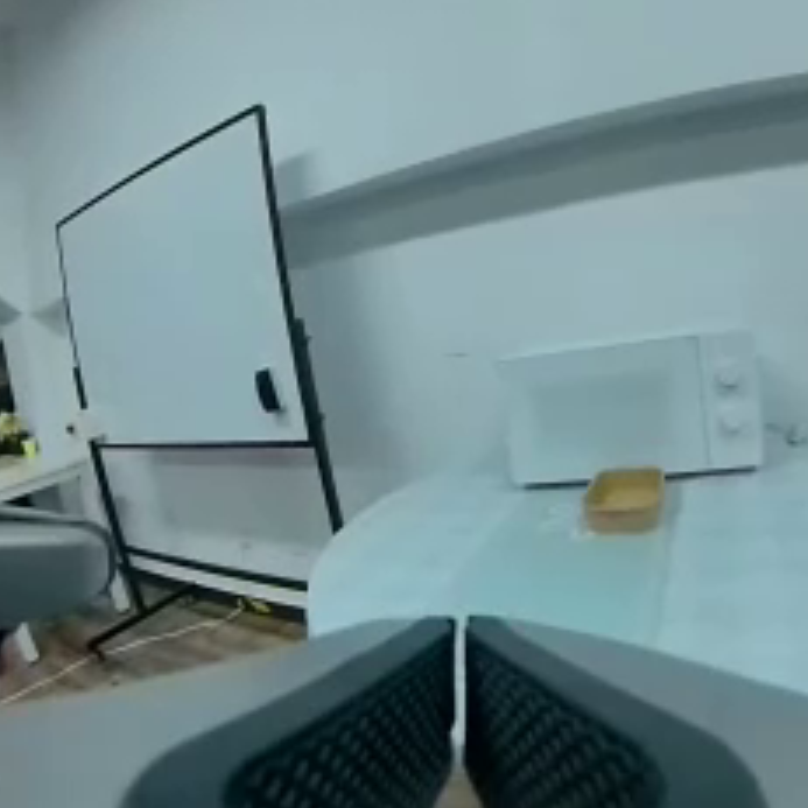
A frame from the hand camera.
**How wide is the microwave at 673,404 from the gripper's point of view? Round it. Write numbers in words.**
twenty-three centimetres

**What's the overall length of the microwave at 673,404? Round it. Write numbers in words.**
forty-five centimetres

